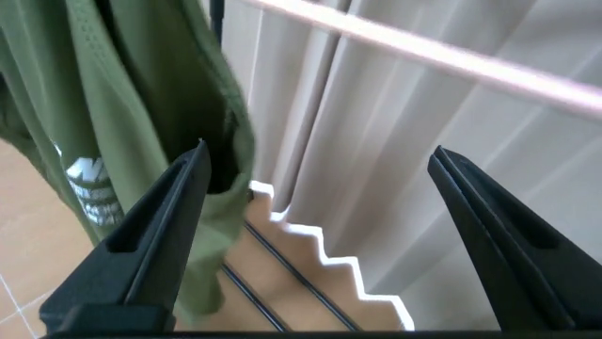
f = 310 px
[request] Pick the nearer of pixel (513, 125) and pixel (406, 322).
[reply] Pixel (513, 125)
[request] What distance is there between pixel (513, 125) and pixel (541, 195)? A rough figure will do.
[reply] 6in
[request] camera-to-pixel (14, 176) minus camera-to-pixel (245, 50)? A rough figure will do.
[reply] 8in
[request] How far back from the lens is pixel (377, 134)? A rough figure will do.
[reply] 29in
[request] Camera-wise, pixel (269, 212) or pixel (541, 195), which is closer?
[reply] Pixel (541, 195)
[request] How distant is pixel (406, 322) from pixel (269, 212)? A rough figure will do.
[reply] 23in
